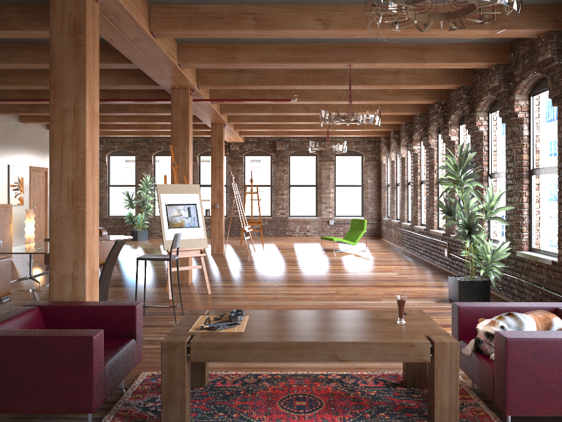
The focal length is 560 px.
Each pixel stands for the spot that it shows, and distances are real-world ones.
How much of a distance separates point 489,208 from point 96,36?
5016 millimetres

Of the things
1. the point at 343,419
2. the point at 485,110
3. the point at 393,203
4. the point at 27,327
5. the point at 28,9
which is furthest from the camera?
the point at 393,203

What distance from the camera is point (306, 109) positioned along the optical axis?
11575mm

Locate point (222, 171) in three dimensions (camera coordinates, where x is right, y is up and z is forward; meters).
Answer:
(-1.38, 0.94, 13.11)

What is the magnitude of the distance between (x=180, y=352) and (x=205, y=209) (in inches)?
591

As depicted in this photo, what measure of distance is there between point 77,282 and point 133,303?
520 millimetres

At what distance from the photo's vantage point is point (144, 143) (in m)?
17.8

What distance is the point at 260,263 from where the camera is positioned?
11.4 metres

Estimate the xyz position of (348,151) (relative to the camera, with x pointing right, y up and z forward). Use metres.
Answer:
(2.19, 1.94, 18.01)

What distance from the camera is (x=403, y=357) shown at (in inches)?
129

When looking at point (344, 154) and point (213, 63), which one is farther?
point (344, 154)

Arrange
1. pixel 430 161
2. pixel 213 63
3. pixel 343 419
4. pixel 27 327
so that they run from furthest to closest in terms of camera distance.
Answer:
pixel 430 161 > pixel 213 63 > pixel 27 327 > pixel 343 419

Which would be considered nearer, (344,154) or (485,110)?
(485,110)

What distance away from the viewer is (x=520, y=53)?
680 centimetres

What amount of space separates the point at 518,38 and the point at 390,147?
356 inches

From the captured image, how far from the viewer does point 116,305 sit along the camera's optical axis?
163 inches

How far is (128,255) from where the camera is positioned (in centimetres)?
1300

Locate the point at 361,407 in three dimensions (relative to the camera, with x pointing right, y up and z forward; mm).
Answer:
(529, -1286, 3667)

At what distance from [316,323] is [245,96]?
7068 millimetres

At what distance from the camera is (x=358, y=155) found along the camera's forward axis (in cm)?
1803

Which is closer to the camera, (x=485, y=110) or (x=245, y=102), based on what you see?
(x=485, y=110)

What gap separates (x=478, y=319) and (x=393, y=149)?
41.1 feet

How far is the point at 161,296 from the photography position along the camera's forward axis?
305 inches
